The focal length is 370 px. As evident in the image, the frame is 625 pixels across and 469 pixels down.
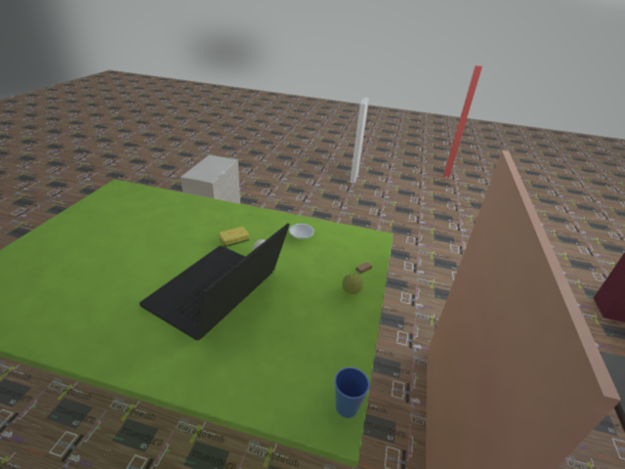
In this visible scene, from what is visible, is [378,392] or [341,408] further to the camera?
[378,392]

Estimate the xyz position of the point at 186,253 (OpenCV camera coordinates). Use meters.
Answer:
(-0.435, 0.066, 1.281)

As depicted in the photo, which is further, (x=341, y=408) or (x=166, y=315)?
(x=166, y=315)

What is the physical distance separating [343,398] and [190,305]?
0.523 meters

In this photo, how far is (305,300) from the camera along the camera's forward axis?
1.131 m

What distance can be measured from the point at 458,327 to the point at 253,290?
0.720m

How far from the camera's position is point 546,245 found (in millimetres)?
765

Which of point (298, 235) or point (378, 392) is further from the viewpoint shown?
point (378, 392)

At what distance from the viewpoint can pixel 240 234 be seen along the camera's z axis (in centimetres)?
134.3

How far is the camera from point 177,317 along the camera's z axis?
1.033 m

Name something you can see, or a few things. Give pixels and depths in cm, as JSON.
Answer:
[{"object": "sponge", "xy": [233, 236], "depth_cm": 133.0}, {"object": "cup", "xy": [350, 387], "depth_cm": 86.2}, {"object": "bowl", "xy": [301, 232], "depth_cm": 142.1}, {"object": "laptop", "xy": [221, 294], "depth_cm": 93.2}]

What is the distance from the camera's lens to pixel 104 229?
136.8cm

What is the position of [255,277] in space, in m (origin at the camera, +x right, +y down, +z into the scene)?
(-0.167, 0.125, 1.090)

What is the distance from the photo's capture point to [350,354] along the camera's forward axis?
98.0 centimetres

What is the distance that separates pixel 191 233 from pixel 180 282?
285mm

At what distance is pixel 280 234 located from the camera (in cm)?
107.0

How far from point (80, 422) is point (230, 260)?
0.891m

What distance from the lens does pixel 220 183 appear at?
239.1 cm
